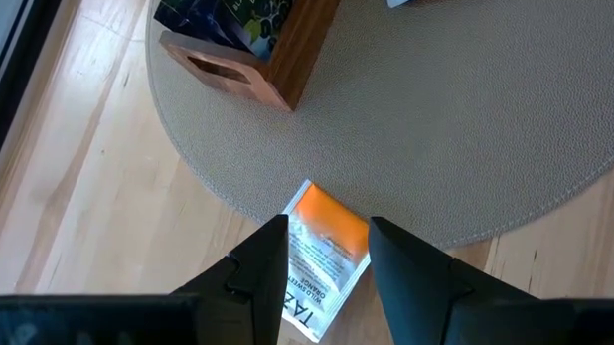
lens-to-white-and-orange sachet seen at (321, 256) distance - 8.1 inches
camera proximity point (240, 184) vs point (99, 80) - point (240, 184)
excess range of point (31, 197) relative to point (600, 228) - 3.8 inches
estimated depth of point (476, 234) - 7.6 inches
nearer the camera, point (141, 274) or point (38, 165) - point (141, 274)
